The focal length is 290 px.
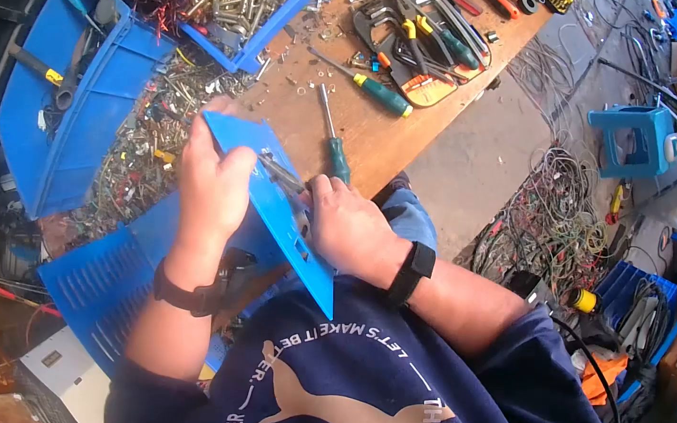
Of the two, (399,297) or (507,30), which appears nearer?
(399,297)

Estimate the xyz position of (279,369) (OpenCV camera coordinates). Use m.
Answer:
(-0.053, 0.152, 0.245)

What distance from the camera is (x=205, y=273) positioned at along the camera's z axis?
0.752 feet

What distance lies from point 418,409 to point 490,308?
0.375 feet

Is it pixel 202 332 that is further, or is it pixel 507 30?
pixel 507 30

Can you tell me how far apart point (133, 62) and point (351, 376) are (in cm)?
54.9

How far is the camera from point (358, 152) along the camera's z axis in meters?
0.488

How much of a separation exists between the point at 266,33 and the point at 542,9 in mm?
578

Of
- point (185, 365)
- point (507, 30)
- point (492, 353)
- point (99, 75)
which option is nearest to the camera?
point (492, 353)

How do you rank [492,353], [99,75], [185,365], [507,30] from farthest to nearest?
[507,30], [99,75], [185,365], [492,353]

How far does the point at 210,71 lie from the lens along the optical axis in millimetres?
442

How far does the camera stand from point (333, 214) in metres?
0.292

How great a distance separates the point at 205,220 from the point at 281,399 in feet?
0.548

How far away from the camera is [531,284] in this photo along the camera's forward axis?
1.161 metres

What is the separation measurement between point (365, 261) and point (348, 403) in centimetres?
13.2

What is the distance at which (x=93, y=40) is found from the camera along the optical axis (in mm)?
407

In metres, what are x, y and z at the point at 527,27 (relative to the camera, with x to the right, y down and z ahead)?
(0.398, -0.360, 0.412)

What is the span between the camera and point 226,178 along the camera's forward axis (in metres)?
0.207

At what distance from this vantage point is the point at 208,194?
0.202m

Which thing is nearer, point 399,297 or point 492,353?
point 492,353

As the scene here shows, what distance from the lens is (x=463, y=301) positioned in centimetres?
24.3

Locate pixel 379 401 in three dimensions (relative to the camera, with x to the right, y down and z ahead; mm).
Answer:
(35, 150, 194)

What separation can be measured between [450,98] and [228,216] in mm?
419
